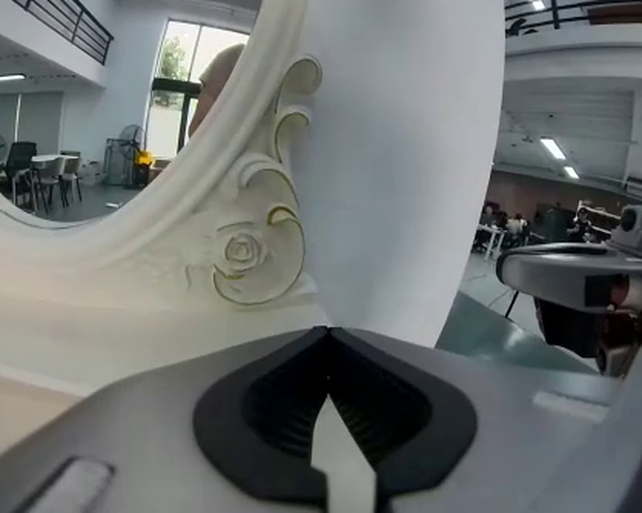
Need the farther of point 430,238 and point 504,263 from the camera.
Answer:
Point 430,238.
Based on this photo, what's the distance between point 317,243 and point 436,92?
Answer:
Roughly 365 mm.
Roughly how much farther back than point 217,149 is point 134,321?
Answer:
Roughly 33 mm.
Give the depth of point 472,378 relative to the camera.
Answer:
Roughly 58 mm.
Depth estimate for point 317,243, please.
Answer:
Roughly 371 mm.
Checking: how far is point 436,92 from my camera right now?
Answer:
Roughly 345 mm.
